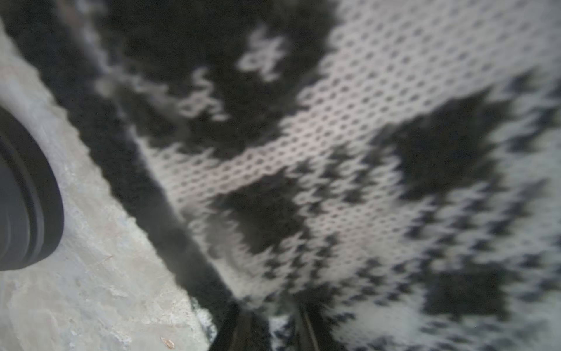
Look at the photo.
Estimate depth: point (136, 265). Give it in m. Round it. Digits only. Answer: 0.13
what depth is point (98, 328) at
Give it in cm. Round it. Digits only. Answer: 16
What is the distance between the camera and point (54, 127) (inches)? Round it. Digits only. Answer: 5
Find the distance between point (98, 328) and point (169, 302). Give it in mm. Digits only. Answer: 84
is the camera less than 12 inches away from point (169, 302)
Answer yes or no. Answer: yes
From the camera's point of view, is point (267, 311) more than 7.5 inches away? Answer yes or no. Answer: no
